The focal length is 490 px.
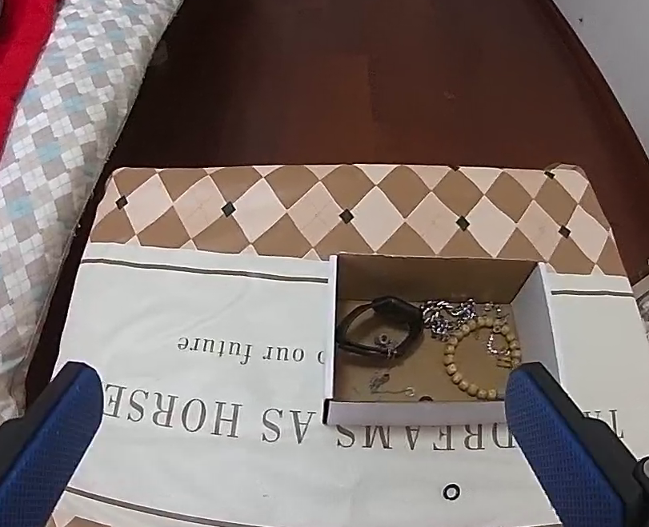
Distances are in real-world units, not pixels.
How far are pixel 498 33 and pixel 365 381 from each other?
1.527 metres

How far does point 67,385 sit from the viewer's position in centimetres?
9.6

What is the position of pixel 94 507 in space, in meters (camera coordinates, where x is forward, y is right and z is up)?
(0.336, -0.184, -0.205)

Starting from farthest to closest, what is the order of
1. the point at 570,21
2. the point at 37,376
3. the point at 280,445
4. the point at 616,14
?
the point at 570,21
the point at 616,14
the point at 37,376
the point at 280,445

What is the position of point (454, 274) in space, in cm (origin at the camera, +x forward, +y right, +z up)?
(41.1, 11.1, -1.1)

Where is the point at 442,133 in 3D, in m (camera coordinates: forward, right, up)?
(1.219, 0.310, 0.334)

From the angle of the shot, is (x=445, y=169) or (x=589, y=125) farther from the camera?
(x=589, y=125)

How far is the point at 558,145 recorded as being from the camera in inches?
47.94

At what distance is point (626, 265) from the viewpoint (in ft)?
3.332

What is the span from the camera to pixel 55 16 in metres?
0.649

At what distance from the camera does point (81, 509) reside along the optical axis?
333 millimetres

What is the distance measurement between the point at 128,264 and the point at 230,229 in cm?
11.0

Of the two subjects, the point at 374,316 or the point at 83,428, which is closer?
the point at 83,428

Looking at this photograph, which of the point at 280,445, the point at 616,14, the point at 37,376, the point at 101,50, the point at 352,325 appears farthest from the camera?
the point at 616,14

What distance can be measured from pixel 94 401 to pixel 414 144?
1172 mm

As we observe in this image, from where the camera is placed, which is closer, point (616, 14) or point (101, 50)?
point (101, 50)

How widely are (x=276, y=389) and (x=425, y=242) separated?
0.672 ft

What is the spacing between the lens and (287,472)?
0.366 meters

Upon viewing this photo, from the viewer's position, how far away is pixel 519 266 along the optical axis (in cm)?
39.9

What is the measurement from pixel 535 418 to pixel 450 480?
305 mm

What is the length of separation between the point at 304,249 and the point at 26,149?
0.373 metres

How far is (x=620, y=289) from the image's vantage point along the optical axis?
45.9 centimetres

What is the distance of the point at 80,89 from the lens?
1.964 feet
